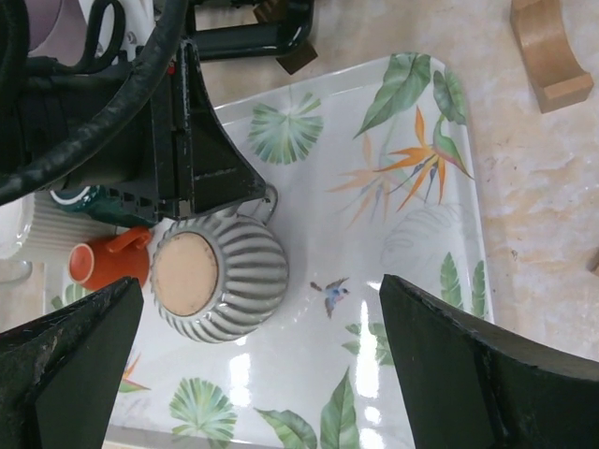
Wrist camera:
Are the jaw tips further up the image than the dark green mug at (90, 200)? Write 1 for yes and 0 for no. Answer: 0
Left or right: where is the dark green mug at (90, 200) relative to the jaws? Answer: left
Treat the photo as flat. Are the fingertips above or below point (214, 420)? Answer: above
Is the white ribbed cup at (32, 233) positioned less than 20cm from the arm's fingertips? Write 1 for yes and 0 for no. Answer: 0
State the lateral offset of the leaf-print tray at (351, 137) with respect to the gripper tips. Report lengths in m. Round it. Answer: 0.07m to the right
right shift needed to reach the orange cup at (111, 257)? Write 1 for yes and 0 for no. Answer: 0
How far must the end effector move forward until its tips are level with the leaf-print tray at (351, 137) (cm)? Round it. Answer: 18cm
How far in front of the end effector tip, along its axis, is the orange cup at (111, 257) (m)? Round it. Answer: 0.14m
